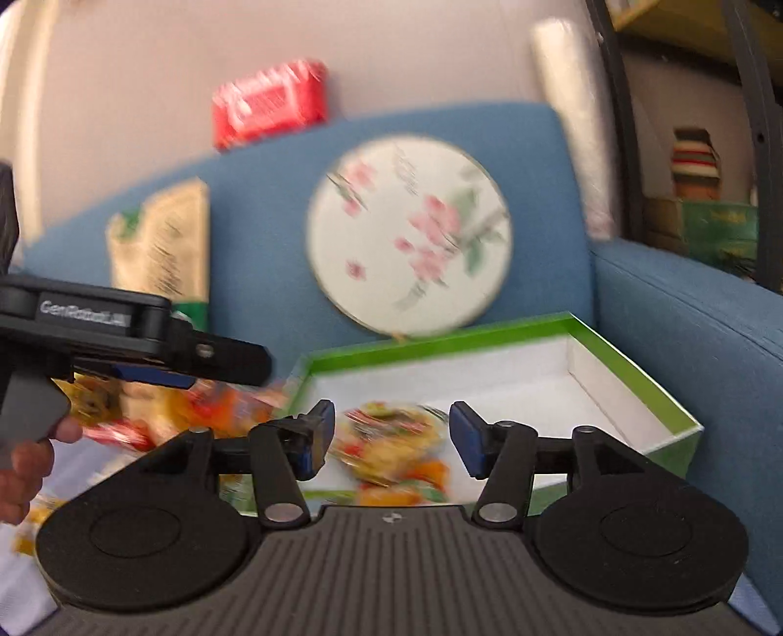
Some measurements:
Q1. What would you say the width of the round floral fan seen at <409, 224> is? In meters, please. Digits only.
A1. 0.208

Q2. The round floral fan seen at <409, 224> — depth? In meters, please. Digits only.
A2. 0.349

